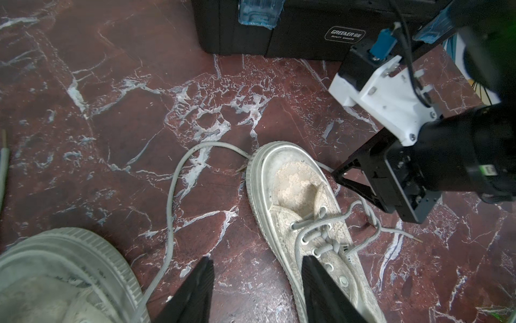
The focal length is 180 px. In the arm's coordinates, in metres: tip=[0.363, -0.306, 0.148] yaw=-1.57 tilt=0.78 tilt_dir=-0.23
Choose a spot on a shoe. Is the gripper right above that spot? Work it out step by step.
Shoe: pixel (300, 217)
Spot straight below the gripper: (233, 237)
Error right in the picture ≈ 0.065 m
Error up in the picture ≈ 0.022 m
Picture right, in the arm's axes = (cos(yaw), sin(yaw)) = (cos(-1.57), sin(-1.57)) = (0.001, -1.000)
Picture up, in the arm's axes = (-sin(yaw), cos(yaw)) = (1.000, 0.001)
Move = error right * picture right + error up * picture up = 0.065 * (0.001, -1.000) + 0.022 * (1.000, 0.001) = (0.022, -0.065) m
New position = tip + move = (0.363, -0.306) + (0.022, -0.065) = (0.385, -0.371) m
Length of the move = sqrt(0.022^2 + (-0.065)^2) = 0.069 m
Lined up (within 0.02 m)? 0.069 >= 0.02, so no
